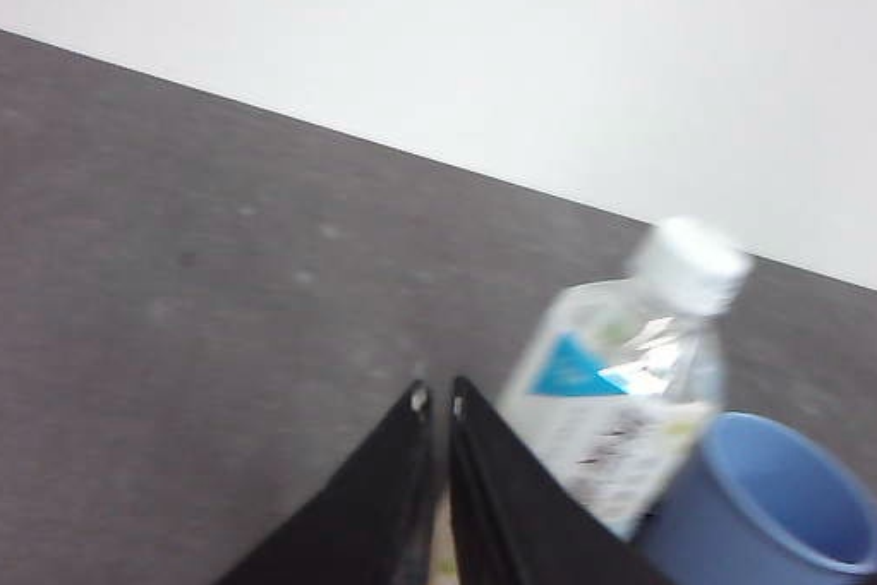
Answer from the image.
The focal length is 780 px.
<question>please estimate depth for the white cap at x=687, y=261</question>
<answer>It's about 24 centimetres away.</answer>
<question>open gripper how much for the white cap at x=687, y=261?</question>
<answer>It's about 3 centimetres across.</answer>
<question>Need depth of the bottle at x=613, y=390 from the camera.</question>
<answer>It's 24 centimetres away.</answer>
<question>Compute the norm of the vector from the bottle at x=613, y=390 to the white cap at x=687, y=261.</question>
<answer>Close to 5 centimetres.</answer>
